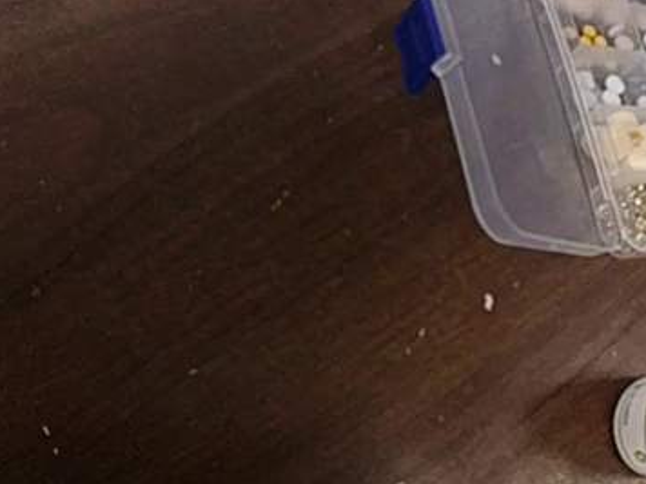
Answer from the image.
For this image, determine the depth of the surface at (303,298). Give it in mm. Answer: 171
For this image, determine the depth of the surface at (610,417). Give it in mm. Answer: 173
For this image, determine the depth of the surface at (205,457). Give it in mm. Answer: 153
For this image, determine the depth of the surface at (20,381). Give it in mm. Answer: 151
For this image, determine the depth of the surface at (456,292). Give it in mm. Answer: 179
